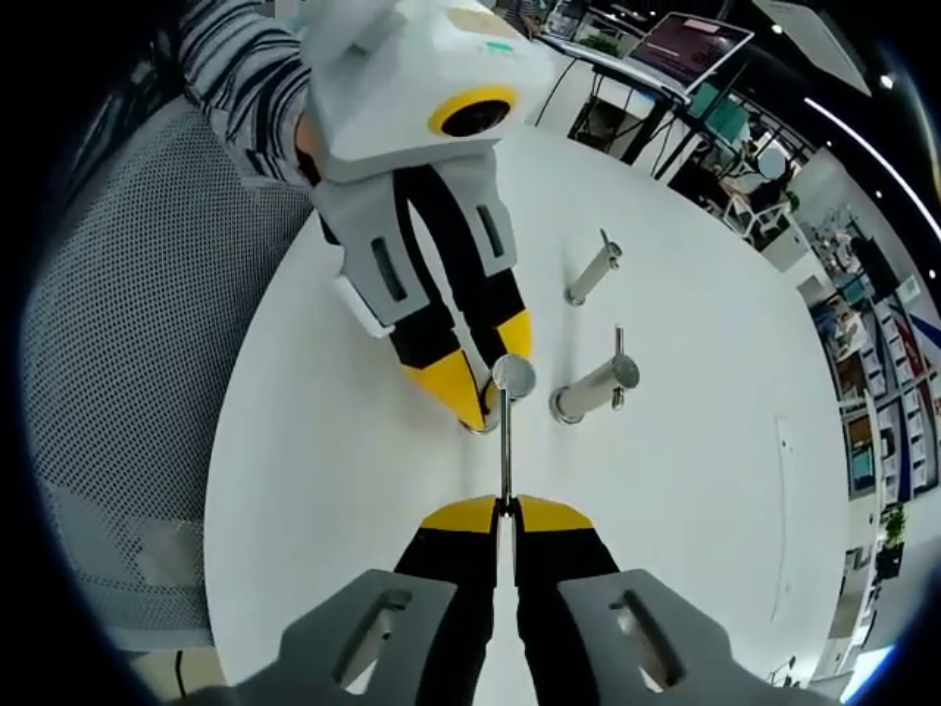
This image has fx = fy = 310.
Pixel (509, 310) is 6 centimetres above the work surface.
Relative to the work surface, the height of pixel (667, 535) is 0 centimetres.
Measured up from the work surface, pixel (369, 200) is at 10 centimetres.
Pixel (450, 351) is 6 centimetres above the work surface.
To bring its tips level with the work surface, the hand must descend 4 centimetres.
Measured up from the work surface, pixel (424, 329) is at 7 centimetres.
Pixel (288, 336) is 0 centimetres above the work surface.
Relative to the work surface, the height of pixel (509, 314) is 6 centimetres.
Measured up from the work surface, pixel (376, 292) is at 8 centimetres.
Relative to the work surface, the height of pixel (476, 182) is 10 centimetres.
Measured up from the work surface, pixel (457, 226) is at 8 centimetres.
